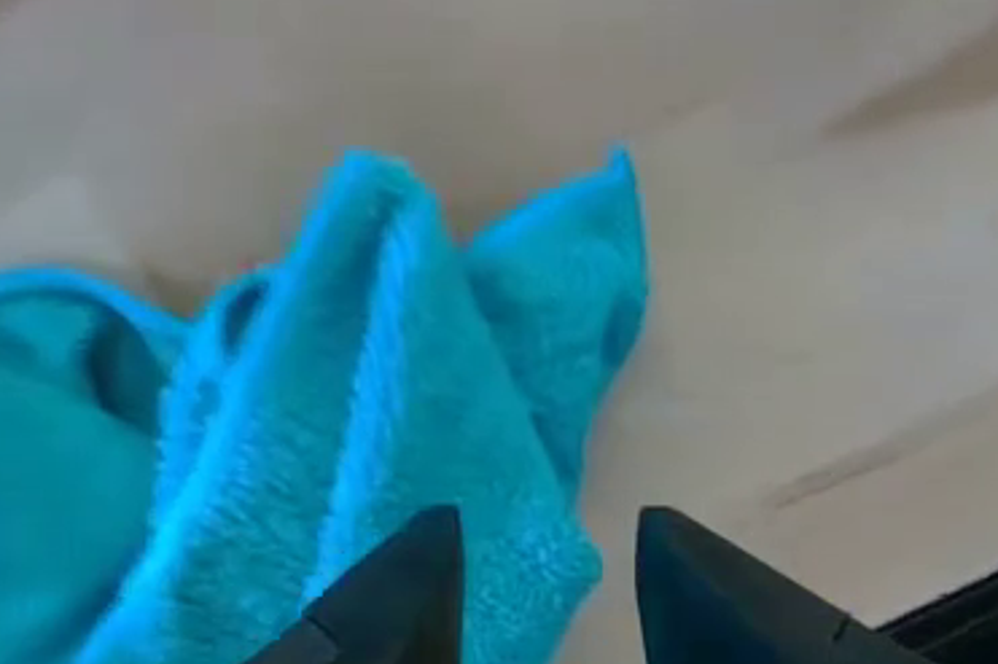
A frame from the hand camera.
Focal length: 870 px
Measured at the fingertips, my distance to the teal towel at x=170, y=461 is 8.4 cm.
